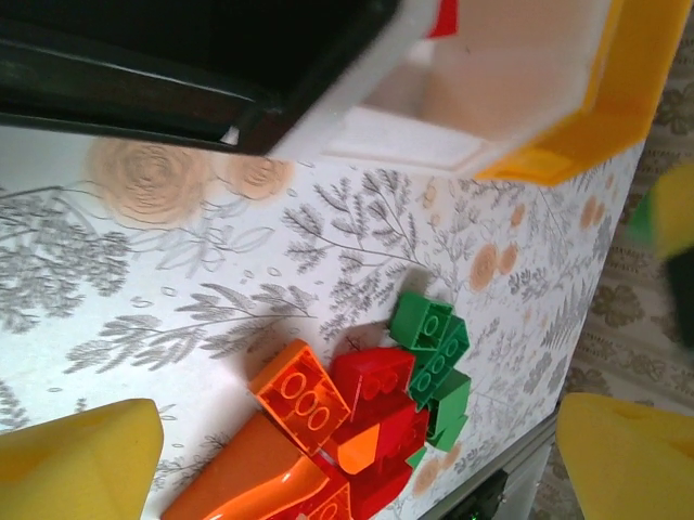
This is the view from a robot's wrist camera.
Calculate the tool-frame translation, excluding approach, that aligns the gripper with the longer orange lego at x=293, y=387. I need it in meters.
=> Move 0.029 m to the left and 0.067 m down.
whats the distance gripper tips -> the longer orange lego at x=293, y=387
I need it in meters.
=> 0.109 m away.
